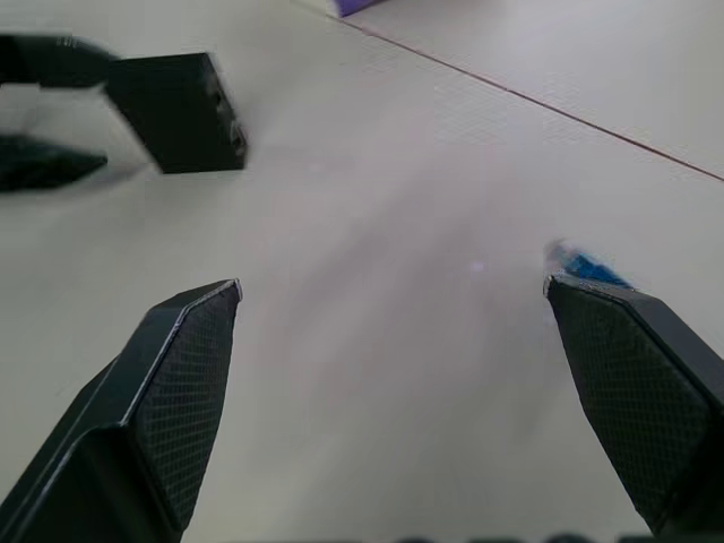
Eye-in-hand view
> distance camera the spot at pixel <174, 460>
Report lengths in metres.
The spot at pixel <174, 460> sits 0.065 m from the camera.
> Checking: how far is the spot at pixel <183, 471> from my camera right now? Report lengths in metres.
The distance from the camera to the spot at pixel <183, 471> is 0.068 m.
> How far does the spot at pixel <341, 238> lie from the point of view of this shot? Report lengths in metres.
Looking through the camera, the spot at pixel <341, 238> is about 0.196 m away.
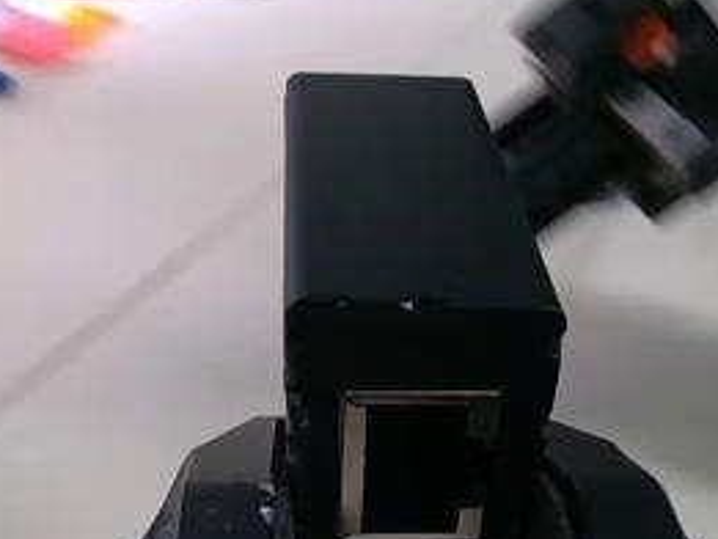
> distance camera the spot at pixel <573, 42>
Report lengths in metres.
The spot at pixel <573, 42> sits 0.261 m from the camera.
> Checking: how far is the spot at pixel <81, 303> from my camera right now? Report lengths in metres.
The distance from the camera to the spot at pixel <81, 303> is 0.353 m.
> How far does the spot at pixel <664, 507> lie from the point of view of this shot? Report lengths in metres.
Looking through the camera, the spot at pixel <664, 507> is about 0.077 m away.
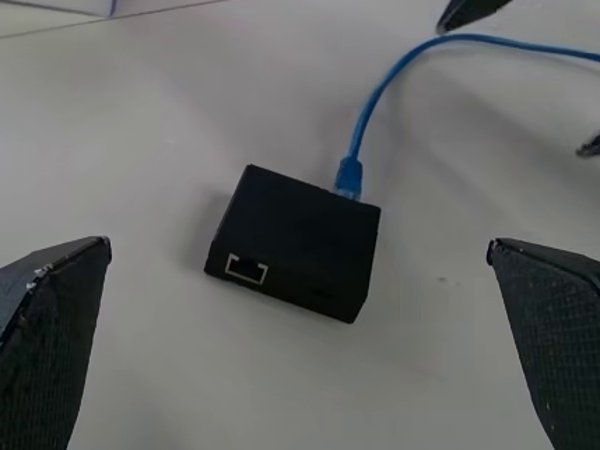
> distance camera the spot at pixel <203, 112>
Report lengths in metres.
The spot at pixel <203, 112> sits 0.252 m from the camera.
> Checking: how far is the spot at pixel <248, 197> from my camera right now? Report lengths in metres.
The distance from the camera to the spot at pixel <248, 197> is 0.196 m.
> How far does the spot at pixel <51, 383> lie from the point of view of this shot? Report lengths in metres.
Looking through the camera, the spot at pixel <51, 383> is about 0.071 m away.
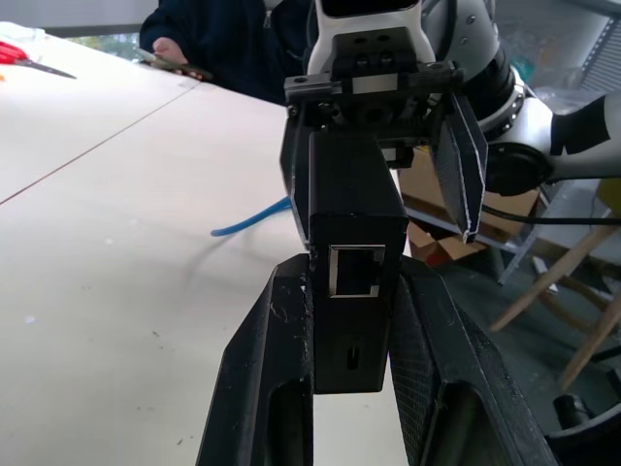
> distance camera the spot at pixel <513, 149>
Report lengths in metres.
The spot at pixel <513, 149> sits 0.276 m from the camera.
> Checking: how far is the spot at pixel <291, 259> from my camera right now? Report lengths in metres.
The distance from the camera to the spot at pixel <291, 259> is 0.093 m.
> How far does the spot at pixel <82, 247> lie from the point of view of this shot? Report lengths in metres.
Looking through the camera, the spot at pixel <82, 247> is about 0.303 m away.
